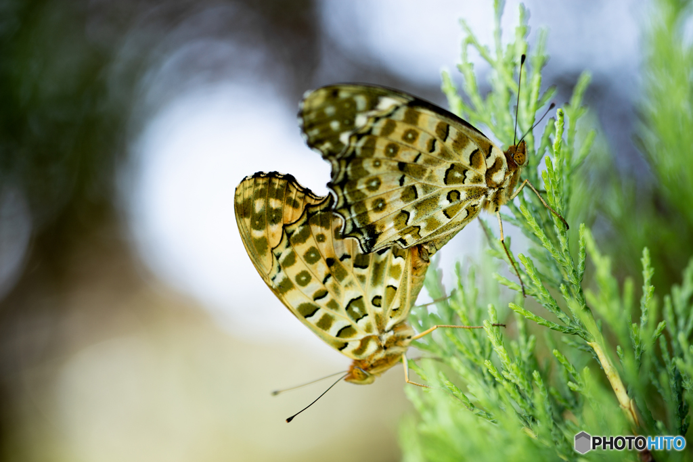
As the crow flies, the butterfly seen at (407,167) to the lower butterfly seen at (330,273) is 22 millimeters.
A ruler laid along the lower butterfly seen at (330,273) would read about 47 millimeters.
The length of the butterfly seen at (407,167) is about 48 millimeters.
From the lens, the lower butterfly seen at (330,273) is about 77 millimeters away.
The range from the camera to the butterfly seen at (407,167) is 75 millimeters.
